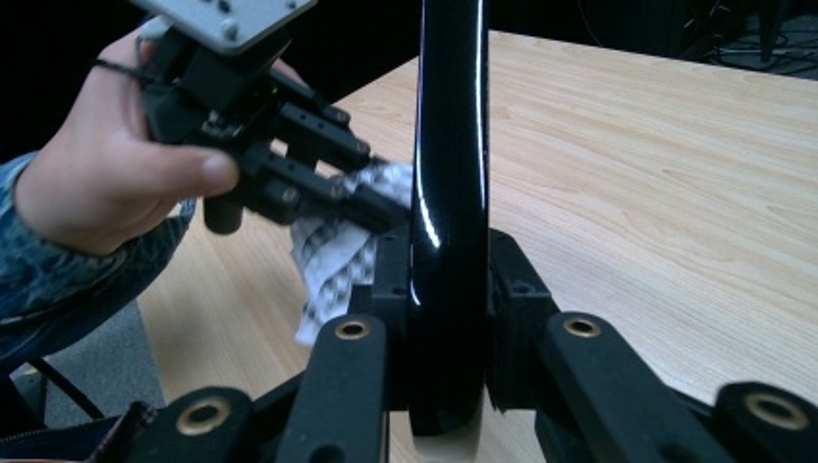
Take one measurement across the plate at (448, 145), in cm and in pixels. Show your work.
Actual span ≈ 1.4 cm
Opposite edges: (413, 217), (487, 217)
Span in pixels = 487 - 413 = 74 px
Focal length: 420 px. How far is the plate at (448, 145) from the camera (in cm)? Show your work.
Depth = focal length * actual span / span in pixels = 420 * 1.4 / 74 = 7.9 cm
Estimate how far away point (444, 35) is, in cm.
8.4
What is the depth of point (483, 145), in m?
0.08
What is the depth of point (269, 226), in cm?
43.0
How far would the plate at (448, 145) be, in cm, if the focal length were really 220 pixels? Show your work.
Depth = focal length * actual span / span in pixels = 220 * 1.4 / 74 = 4.2 cm
